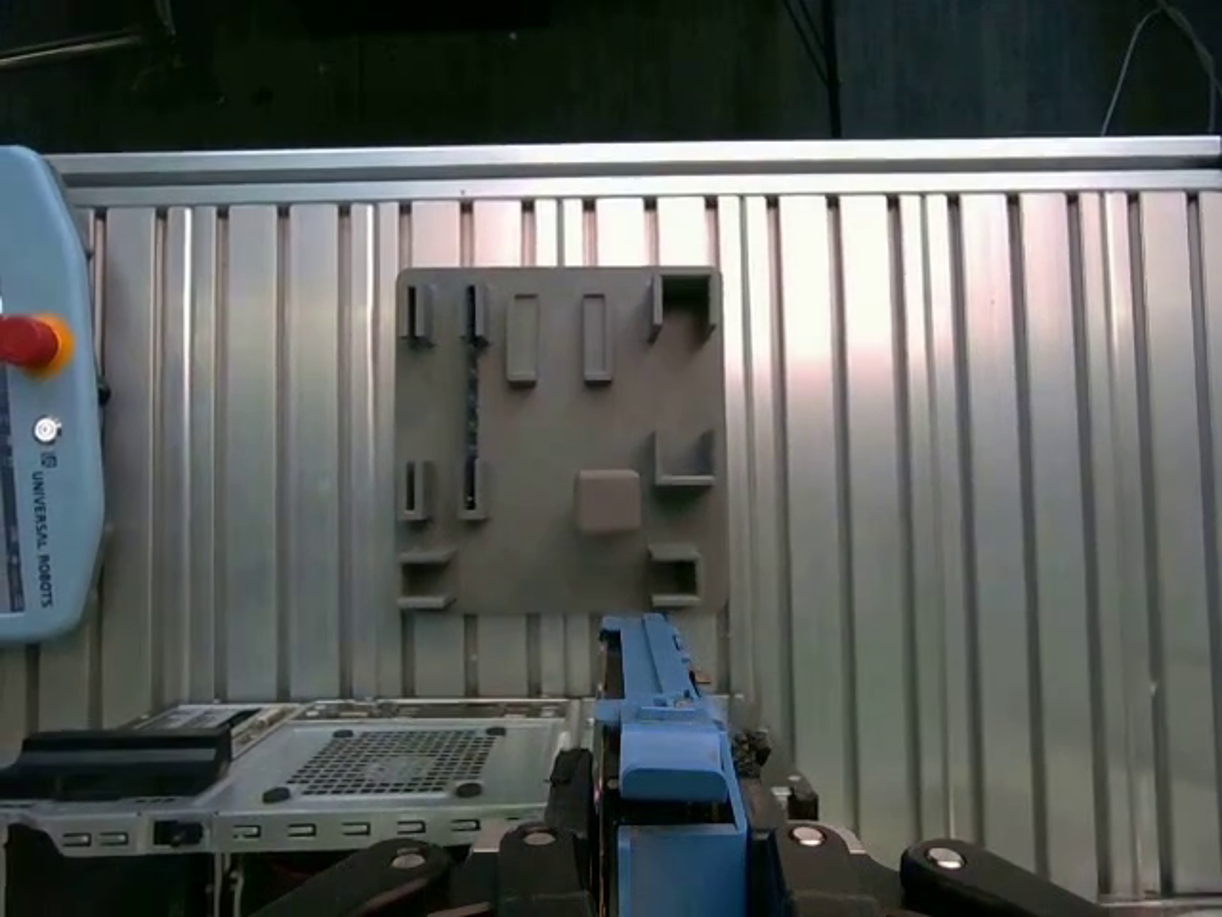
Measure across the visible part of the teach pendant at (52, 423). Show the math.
True size: about 27.6 cm
Edges: (52, 172), (52, 637)
Apparent size = 637 - 172 = 465 px
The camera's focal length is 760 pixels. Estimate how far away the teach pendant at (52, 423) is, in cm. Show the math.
Depth = focal length * true size / apparent size = 760 * 27.6 / 465 = 45.1 cm
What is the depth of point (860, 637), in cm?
47.7
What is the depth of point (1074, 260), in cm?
49.0
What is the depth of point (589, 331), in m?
0.465
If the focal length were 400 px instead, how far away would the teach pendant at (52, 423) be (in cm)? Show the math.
Depth = focal length * true size / apparent size = 400 * 27.6 / 465 = 23.7 cm
